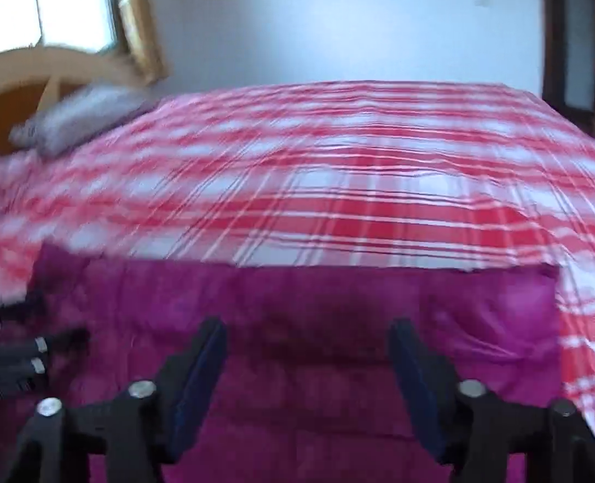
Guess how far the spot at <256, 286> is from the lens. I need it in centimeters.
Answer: 27.5 centimeters.
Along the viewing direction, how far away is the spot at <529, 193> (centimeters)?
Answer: 40.2 centimeters.
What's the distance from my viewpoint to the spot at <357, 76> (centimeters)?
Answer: 197.8 centimeters.
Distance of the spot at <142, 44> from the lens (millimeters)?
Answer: 1530 millimeters.
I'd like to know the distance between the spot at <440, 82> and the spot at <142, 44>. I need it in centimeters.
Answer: 159.3 centimeters.
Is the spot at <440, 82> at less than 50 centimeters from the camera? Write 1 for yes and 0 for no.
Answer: 0
